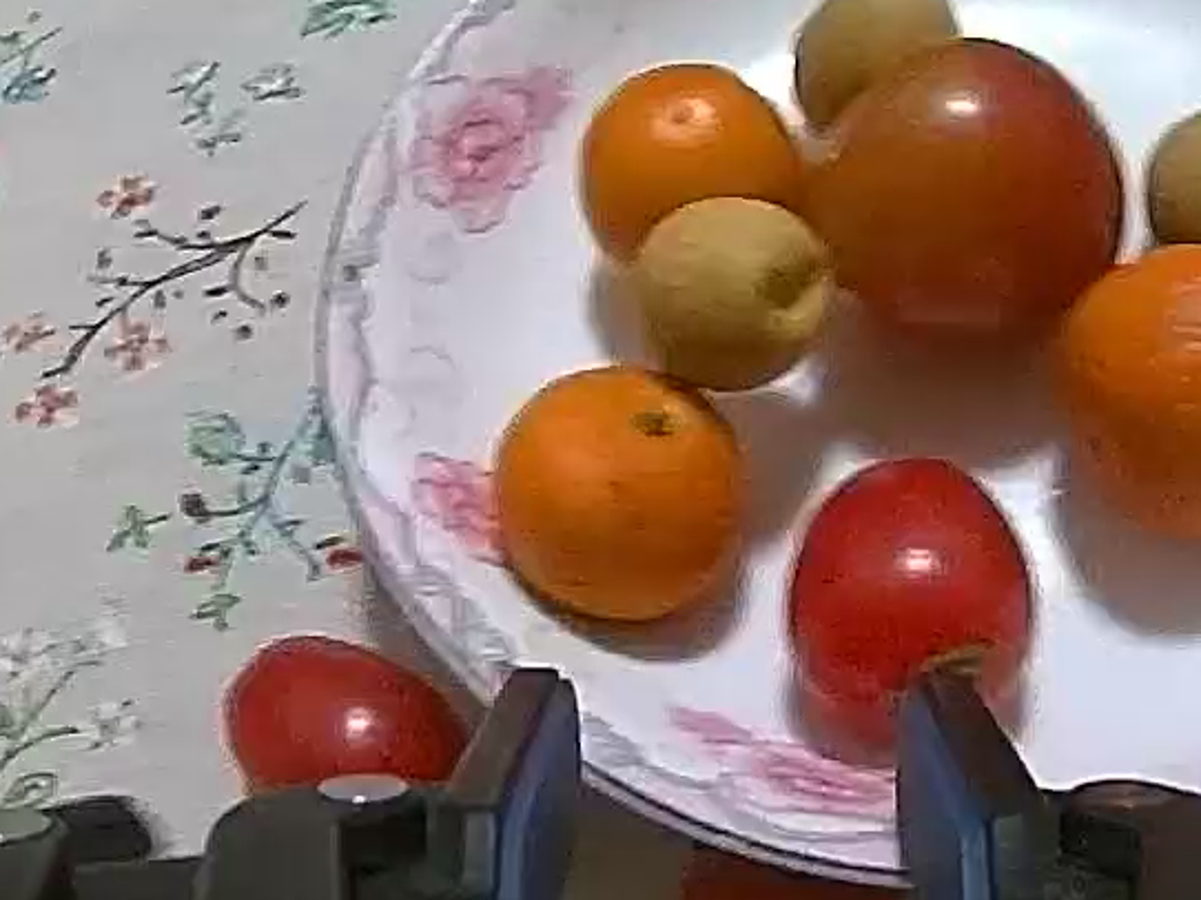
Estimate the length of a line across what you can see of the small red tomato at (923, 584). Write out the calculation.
Physical span ~ 2.8 cm
Edge pixels: (792, 647), (1017, 541)
Apparent span = sqrt((1017 - 792)**2 + (647 - 541)**2) = 249 px
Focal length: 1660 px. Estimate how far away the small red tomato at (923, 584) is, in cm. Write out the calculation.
Distance from the camera = focal length * physical span / apparent span = 1660 * 2.8 / 249 = 18.7 cm
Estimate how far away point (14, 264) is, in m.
0.285
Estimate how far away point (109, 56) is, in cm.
31.3
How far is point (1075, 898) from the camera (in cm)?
9.8
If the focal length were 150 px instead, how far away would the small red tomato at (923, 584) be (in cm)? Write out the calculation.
Distance from the camera = focal length * physical span / apparent span = 150 * 2.8 / 249 = 1.7 cm
